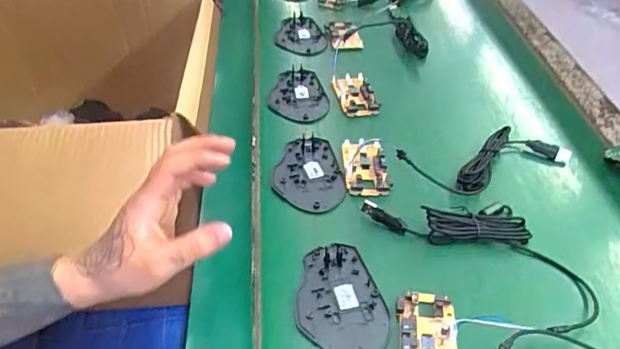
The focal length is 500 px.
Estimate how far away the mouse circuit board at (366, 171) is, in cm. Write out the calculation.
Edge pixels: (361, 138), (361, 196)
Physical size ≈ 6.3 cm
Size in the image = 196 − 138 = 58 px
Distance from the camera = focal length × physical size / size in the image = 500 × 6.3 / 58 = 54.3 cm
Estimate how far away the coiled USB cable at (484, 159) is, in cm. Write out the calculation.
Edge pixels: (396, 150), (571, 156)
Physical size ≈ 18.8 cm
Size in the image = √((571 − 396)² + (156 − 150)²) = 175 px
Distance from the camera = focal length × physical size / size in the image = 500 × 18.8 / 175 = 53.7 cm
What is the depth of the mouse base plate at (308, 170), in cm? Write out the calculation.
Edge pixels: (312, 135), (312, 213)
Physical size ≈ 8.4 cm
Size in the image = 213 − 135 = 78 px
Distance from the camera = focal length × physical size / size in the image = 500 × 8.4 / 78 = 53.8 cm
